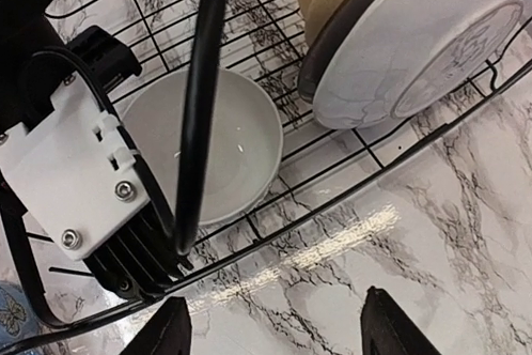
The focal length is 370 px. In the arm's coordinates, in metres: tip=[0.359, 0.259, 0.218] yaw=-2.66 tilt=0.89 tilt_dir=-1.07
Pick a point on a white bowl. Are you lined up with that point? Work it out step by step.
White bowl: at (247, 142)
Going straight down, the gripper lands at: (279, 292)
Gap right in the image ≈ -0.023 m
Gap up in the image ≈ 0.114 m
Image right, in the arm's axes = (cos(yaw), sin(yaw)) = (cos(-2.66), sin(-2.66)) = (-0.886, -0.463)
Image up, in the arm's axes = (-sin(yaw), cos(yaw)) = (0.463, -0.886)
Move = gap right · image right + gap up · image up = -0.023 · (-0.886, -0.463) + 0.114 · (0.463, -0.886) = (0.073, -0.090) m
New position = tip + move = (0.359, 0.259) + (0.073, -0.090) = (0.432, 0.169) m
Distance to move = √(0.073² + (-0.090)²) = 0.116 m
Lined up (within 0.02 m)? 0.116 ≥ 0.02, so no
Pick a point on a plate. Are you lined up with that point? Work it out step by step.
Plate: at (453, 6)
Going straight down, the gripper lands at: (279, 292)
Gap right in the image ≈ 0.093 m
Gap up in the image ≈ 0.132 m
Image right, in the arm's axes = (cos(yaw), sin(yaw)) = (cos(-2.66), sin(-2.66)) = (-0.886, -0.463)
Image up, in the arm's axes = (-sin(yaw), cos(yaw)) = (0.463, -0.886)
Move = gap right · image right + gap up · image up = 0.093 · (-0.886, -0.463) + 0.132 · (0.463, -0.886) = (-0.021, -0.160) m
New position = tip + move = (0.359, 0.259) + (-0.021, -0.160) = (0.338, 0.099) m
Distance to move = √((-0.021)² + (-0.160)²) = 0.161 m
Lined up (within 0.02 m)? 0.161 ≥ 0.02, so no
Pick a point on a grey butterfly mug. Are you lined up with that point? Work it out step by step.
Grey butterfly mug: at (4, 319)
Going straight down, the gripper lands at: (279, 292)
Gap right in the image ≈ -0.230 m
Gap up in the image ≈ -0.045 m
Image right, in the arm's axes = (cos(yaw), sin(yaw)) = (cos(-2.66), sin(-2.66)) = (-0.886, -0.463)
Image up, in the arm's axes = (-sin(yaw), cos(yaw)) = (0.463, -0.886)
Move = gap right · image right + gap up · image up = -0.230 · (-0.886, -0.463) + (-0.045) · (0.463, -0.886) = (0.183, 0.146) m
New position = tip + move = (0.359, 0.259) + (0.183, 0.146) = (0.542, 0.405) m
Distance to move = √(0.183² + 0.146²) = 0.234 m
Lined up (within 0.02 m)? 0.234 ≥ 0.02, so no
